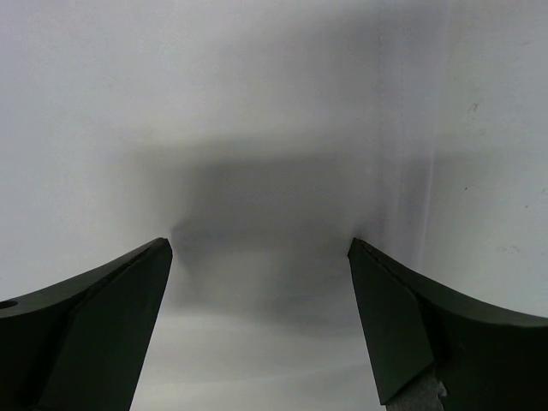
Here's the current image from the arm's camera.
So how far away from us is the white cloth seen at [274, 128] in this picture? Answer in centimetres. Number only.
12.6
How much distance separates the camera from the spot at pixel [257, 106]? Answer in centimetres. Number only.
12.2
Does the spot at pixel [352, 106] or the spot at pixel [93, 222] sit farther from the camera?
spot at pixel [93, 222]
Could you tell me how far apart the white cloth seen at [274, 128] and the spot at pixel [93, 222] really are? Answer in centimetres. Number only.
9.4
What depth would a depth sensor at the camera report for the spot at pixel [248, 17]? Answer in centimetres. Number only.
10.9
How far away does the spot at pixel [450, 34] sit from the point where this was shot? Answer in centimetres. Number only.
10.7
